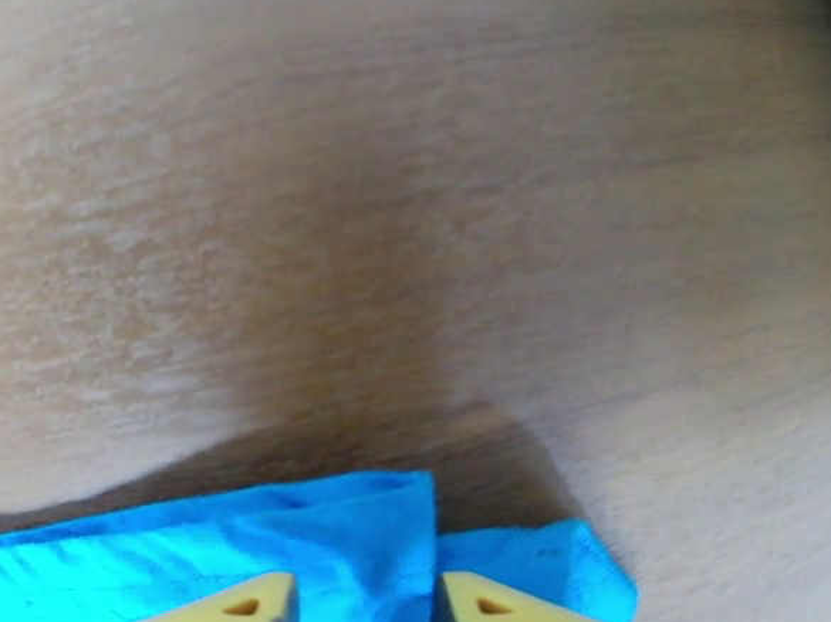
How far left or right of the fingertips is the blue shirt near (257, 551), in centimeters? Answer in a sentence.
The side offset from the fingertips to the blue shirt near (257, 551) works out to 2.8 centimeters left.

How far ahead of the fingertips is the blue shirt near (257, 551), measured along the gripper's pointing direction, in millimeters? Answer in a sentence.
Moving straight along its axis, the tool tip reaches the level of the blue shirt near (257, 551) after 17 millimeters.

